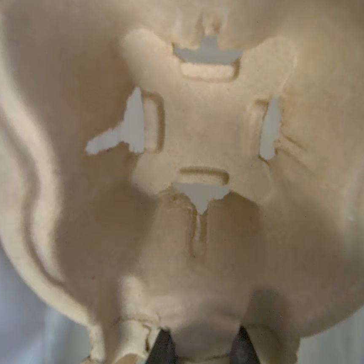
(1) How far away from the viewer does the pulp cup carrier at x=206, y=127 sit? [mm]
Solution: about 99 mm
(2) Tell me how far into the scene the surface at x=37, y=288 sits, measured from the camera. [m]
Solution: about 0.088 m
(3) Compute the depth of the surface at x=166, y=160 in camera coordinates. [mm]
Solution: about 105 mm
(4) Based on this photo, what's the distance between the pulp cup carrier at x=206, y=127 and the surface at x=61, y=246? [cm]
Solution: about 5.9 cm
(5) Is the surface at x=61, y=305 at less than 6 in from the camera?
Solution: yes
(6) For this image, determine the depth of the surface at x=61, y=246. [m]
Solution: about 0.089 m
